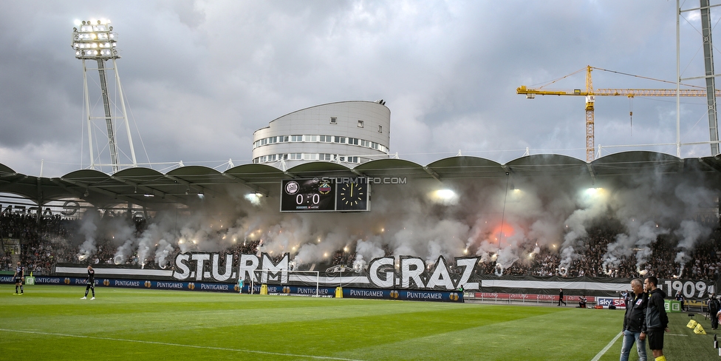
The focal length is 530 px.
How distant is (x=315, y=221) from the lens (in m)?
60.6

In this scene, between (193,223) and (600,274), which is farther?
(193,223)

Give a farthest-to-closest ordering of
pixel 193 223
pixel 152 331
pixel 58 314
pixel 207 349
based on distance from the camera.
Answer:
pixel 193 223
pixel 58 314
pixel 152 331
pixel 207 349

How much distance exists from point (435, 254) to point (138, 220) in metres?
36.9

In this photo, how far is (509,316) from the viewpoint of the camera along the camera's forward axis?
2338 cm

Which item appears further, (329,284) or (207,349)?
(329,284)

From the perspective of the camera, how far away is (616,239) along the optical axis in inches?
1911

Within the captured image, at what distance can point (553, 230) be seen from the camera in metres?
52.2

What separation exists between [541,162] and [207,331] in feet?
120

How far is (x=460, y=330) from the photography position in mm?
16188

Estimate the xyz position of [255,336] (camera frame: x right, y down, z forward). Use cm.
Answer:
(-247, 365, 1237)

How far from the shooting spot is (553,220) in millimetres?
52438

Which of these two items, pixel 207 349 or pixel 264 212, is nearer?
pixel 207 349

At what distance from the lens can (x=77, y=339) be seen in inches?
418

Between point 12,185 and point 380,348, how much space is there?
59182mm

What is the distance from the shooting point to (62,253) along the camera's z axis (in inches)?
2352

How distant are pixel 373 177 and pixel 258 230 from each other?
18929 mm

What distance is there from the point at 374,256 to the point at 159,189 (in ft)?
83.3

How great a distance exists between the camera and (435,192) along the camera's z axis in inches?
2144

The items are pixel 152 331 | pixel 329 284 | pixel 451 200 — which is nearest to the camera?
pixel 152 331

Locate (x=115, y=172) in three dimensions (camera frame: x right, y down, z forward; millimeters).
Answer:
(-23705, -751, 51031)

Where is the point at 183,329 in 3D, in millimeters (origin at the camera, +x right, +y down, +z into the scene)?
(-4376, 3682, 13039)

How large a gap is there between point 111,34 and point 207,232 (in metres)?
24.7
